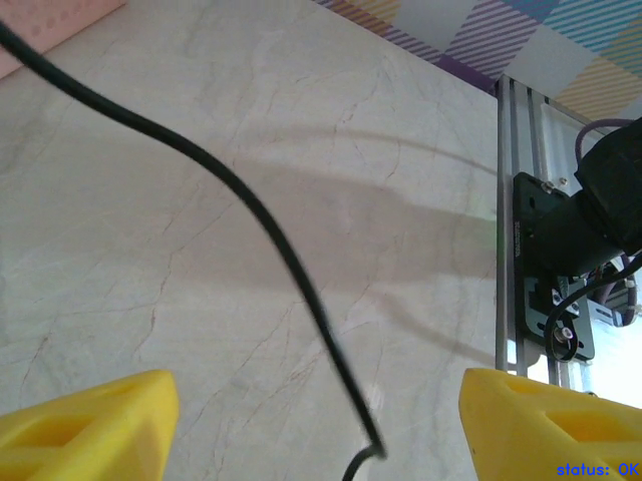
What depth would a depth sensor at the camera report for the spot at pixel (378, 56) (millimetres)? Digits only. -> 473
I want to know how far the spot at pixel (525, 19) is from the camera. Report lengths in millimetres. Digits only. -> 506
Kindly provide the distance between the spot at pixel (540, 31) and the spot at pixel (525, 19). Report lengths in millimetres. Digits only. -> 27
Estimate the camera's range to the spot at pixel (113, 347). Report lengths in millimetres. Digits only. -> 216
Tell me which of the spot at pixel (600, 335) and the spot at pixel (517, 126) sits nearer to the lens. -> spot at pixel (600, 335)
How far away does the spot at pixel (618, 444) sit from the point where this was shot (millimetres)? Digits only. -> 60
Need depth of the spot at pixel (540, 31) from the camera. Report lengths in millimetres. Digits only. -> 511
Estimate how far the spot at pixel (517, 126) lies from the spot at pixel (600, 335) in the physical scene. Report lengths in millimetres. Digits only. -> 272
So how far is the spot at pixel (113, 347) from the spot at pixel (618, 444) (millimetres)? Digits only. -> 224
